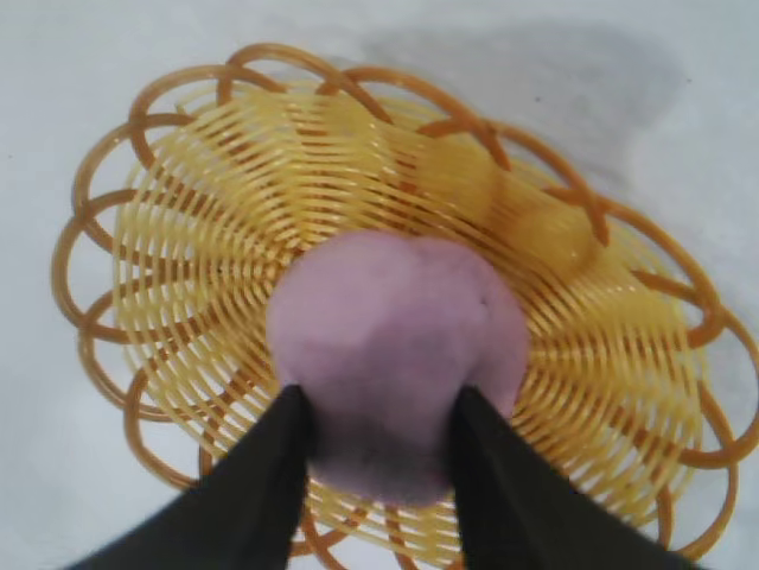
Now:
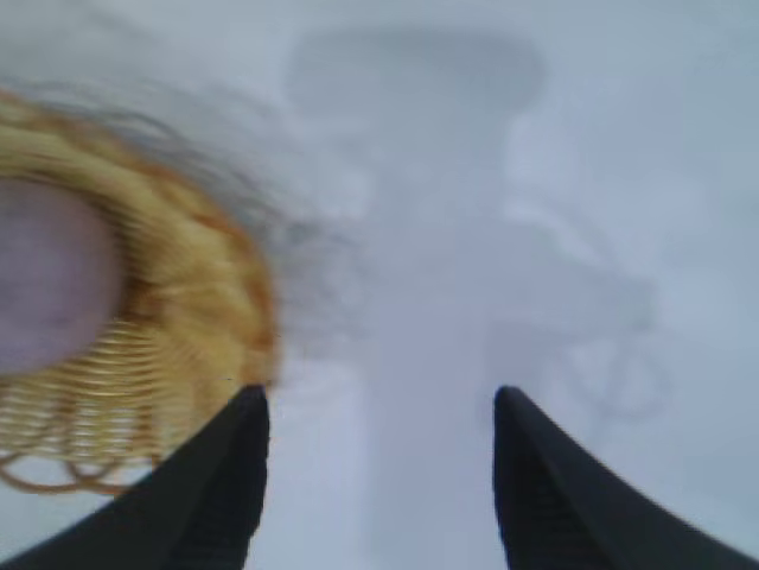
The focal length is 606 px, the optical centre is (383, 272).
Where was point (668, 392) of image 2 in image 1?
out of view
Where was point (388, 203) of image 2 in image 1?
out of view
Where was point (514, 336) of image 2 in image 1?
out of view
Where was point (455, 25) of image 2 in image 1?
out of view
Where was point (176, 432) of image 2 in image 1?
hidden
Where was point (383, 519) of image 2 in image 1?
out of view
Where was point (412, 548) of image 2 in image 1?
out of view
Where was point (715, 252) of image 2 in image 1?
out of view
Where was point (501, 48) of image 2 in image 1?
out of view
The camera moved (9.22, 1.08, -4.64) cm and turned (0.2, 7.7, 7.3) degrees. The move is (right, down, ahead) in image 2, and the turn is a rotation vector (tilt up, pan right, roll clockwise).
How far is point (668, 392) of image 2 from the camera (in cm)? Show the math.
Match in image 1: out of view, so can't triangulate
Depth by eye ≈ 22.0 cm
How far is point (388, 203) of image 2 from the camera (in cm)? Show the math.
Match in image 1: out of view, so can't triangulate
Depth by eye ≈ 21.4 cm
